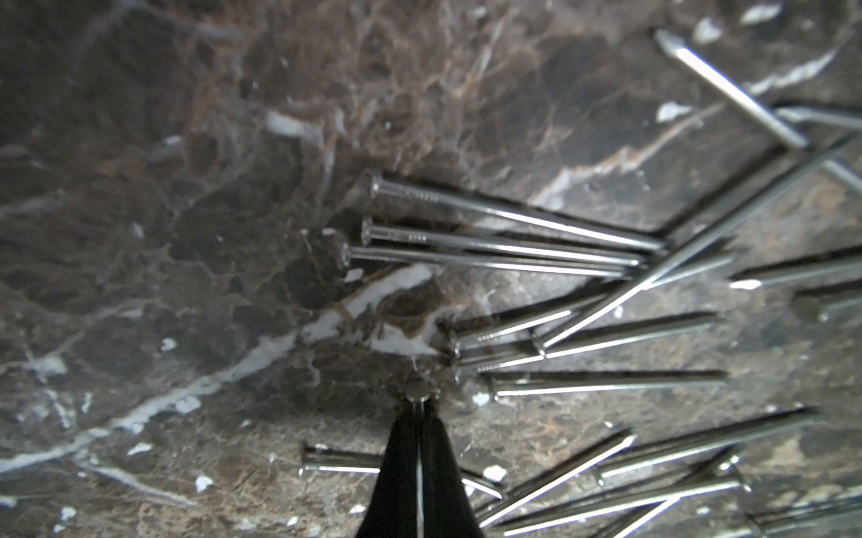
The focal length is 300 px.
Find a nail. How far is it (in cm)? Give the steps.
Pixel: (408, 191)
Edge pixels: (371, 184), (664, 241)
Size in pixels = √((664 − 371)² + (241 − 184)²) = 298 px
Physical size ≈ 6.9 cm
Depth = focal length × physical size ÷ size in pixels = 300 × 6.9 ÷ 298 = 6.9 cm
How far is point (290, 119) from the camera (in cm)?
6.0
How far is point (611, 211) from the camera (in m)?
0.070
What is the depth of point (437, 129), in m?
0.062
